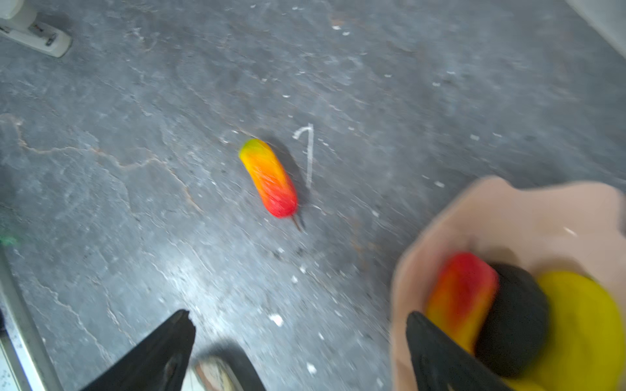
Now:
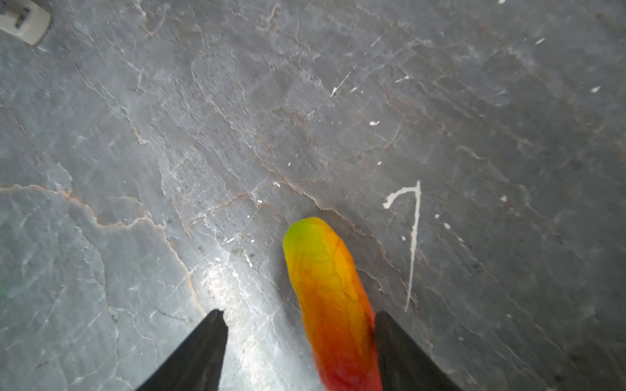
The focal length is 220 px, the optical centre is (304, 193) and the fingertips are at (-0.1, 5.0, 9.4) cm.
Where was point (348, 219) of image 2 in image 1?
[276, 146]
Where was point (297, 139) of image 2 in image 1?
[245, 107]
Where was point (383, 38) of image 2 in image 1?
[289, 53]
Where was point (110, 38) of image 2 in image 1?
[118, 53]
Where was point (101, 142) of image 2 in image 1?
[117, 116]
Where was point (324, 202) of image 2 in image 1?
[262, 138]
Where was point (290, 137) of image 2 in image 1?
[241, 106]
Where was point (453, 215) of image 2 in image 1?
[328, 138]
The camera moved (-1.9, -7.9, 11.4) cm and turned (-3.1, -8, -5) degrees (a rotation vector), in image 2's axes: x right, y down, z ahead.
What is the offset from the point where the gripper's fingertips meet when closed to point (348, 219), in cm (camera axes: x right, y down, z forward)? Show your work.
In image 1: (276, 146)
Lens distortion: small, but non-square pixels can throw off triangulation
Depth ≈ 13.4 cm
Right of the camera = (x − centre x) × depth / focal length = (348 − 304) × 13.4 / 220 = 2.7 cm
Down from the camera = (y − centre y) × depth / focal length = (219 − 193) × 13.4 / 220 = 1.6 cm
Offset = (right, down, depth) − fingertips = (2.7, 1.6, 13.4) − (-0.1, 5.0, 9.4) = (2.8, -3.4, 4.0) cm
Would the fingertips close on that exact spot? no
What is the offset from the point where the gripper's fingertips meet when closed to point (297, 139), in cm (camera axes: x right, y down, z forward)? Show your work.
In image 1: (245, 107)
Lens distortion: small, but non-square pixels can throw off triangulation
Depth ≈ 14.5 cm
Right of the camera ≈ -0.4 cm
Down from the camera ≈ -3.3 cm
Offset = (right, down, depth) − fingertips = (-0.4, -3.3, 14.5) − (-0.1, 5.0, 9.4) = (-0.3, -8.3, 5.1) cm
Would the fingertips close on that exact spot? no
